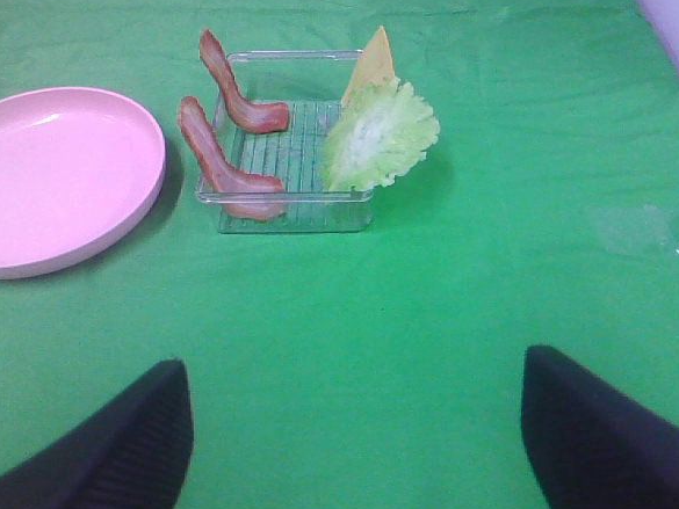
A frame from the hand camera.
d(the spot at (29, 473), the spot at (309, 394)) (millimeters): 301
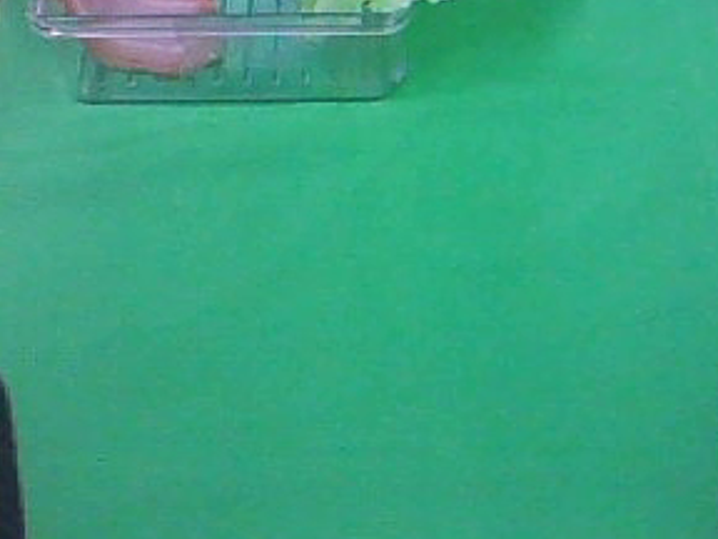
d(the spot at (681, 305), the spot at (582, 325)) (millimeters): 33
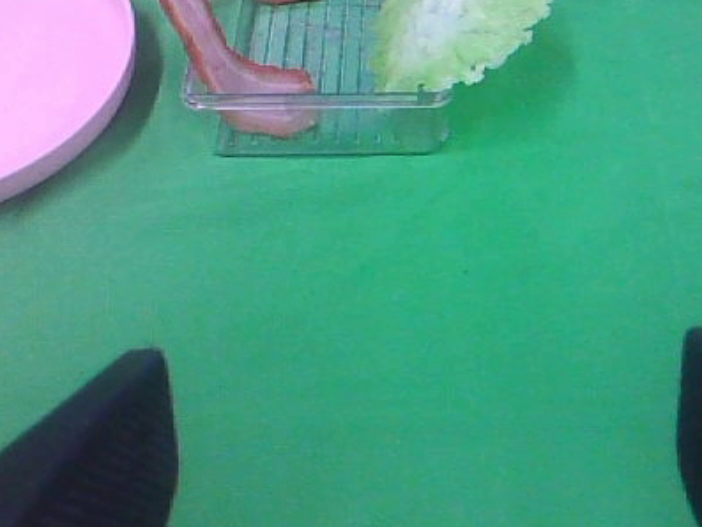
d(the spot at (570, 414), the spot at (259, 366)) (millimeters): 133
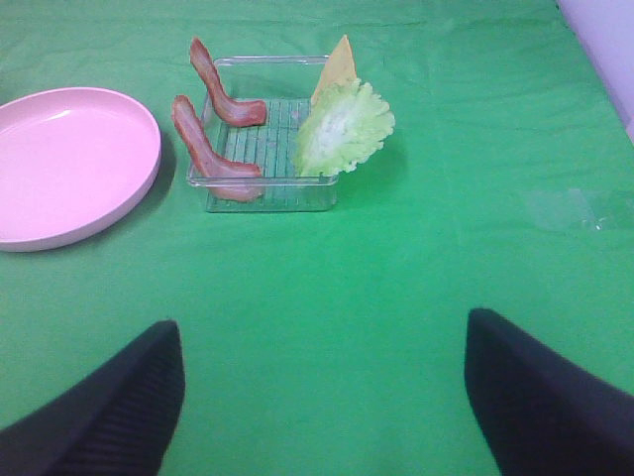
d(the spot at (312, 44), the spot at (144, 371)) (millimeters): 607
